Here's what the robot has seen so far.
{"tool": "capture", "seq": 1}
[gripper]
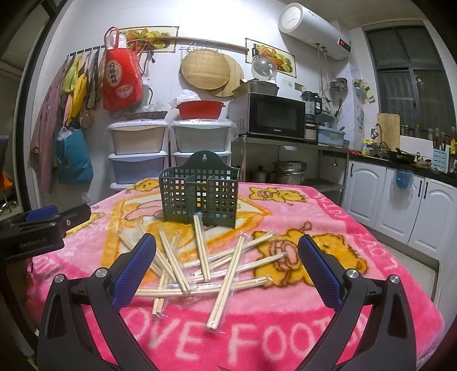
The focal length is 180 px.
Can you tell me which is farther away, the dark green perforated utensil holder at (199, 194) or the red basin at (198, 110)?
the red basin
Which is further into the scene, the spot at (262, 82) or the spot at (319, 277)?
the spot at (262, 82)
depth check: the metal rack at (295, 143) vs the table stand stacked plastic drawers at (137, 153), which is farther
the metal rack
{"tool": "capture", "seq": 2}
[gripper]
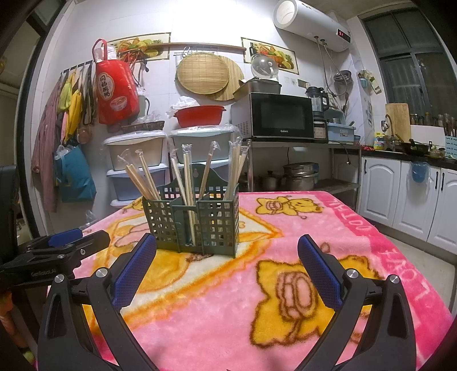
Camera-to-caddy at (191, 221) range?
29.8cm
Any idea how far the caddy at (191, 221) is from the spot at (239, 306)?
16.6cm
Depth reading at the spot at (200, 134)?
80.2cm
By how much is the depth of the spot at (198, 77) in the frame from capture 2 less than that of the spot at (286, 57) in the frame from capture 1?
27.5cm
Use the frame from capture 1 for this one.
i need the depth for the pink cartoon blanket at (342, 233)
31.8cm
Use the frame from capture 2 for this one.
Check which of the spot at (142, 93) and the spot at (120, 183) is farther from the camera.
the spot at (142, 93)
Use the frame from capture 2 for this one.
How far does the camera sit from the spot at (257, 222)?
42.9cm
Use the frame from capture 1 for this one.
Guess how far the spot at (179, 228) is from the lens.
35.7cm
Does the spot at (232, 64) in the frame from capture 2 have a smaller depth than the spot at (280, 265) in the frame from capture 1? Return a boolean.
false
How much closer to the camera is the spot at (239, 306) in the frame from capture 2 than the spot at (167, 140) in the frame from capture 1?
73.0cm
